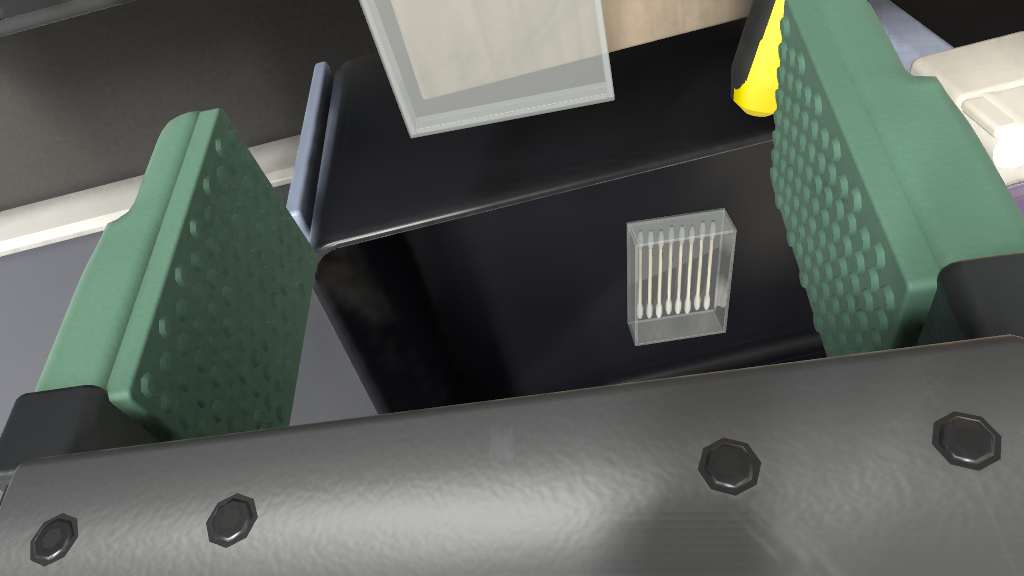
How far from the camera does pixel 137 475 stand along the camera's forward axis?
0.241ft

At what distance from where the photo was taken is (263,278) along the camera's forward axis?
0.125 m

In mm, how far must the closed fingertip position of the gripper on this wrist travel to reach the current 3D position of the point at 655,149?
155

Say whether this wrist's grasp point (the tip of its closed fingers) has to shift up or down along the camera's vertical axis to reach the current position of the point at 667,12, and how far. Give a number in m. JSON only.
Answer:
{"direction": "up", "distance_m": 0.061}

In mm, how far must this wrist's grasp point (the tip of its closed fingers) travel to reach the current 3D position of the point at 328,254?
192

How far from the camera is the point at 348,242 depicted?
0.275 meters

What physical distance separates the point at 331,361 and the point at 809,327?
1.385 ft

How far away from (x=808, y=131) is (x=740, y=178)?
0.383m

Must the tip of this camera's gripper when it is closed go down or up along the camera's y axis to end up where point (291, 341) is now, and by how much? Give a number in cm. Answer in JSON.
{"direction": "down", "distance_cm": 3.3}

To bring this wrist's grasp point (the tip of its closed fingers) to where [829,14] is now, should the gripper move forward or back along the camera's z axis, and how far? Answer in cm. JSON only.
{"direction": "back", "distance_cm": 2.7}

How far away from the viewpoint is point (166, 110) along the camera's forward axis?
102.4 centimetres

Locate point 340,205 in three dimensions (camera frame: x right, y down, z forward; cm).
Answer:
(-6.5, -3.1, 29.1)

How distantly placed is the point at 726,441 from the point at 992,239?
1.46 inches

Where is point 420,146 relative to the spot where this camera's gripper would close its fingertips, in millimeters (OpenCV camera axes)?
(-37, -33, 182)

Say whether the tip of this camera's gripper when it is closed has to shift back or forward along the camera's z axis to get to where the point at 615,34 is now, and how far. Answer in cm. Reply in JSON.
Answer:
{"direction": "forward", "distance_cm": 11.2}

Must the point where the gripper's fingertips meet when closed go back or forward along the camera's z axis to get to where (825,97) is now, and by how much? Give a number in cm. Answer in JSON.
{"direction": "back", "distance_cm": 3.4}

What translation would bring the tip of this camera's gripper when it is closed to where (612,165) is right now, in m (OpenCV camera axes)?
(0.035, -0.019, 0.142)

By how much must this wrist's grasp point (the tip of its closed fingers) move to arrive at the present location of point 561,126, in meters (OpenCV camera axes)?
(0.019, -0.039, 0.170)

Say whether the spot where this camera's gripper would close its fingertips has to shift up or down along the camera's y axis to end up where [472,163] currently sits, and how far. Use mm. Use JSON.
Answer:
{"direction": "up", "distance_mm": 23}

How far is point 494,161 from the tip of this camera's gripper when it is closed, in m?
0.163
